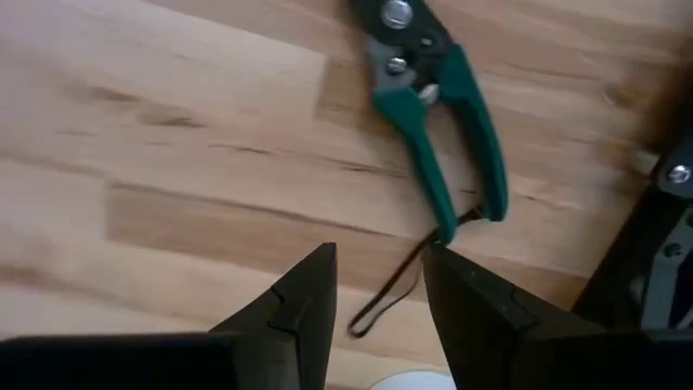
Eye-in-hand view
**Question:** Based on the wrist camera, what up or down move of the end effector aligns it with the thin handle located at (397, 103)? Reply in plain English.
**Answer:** Measured in the wrist cam image, the thin handle located at (397, 103)'s vertical distance from the end effector's aim line is 3.7 cm up.

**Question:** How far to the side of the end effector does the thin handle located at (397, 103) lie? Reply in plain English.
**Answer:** Lining my fingers up with the thin handle located at (397, 103) takes a sideways move of 1.1 cm right.

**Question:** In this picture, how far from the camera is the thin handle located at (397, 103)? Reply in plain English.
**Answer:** In this image, the depth of the thin handle located at (397, 103) is roughly 17.2 cm.

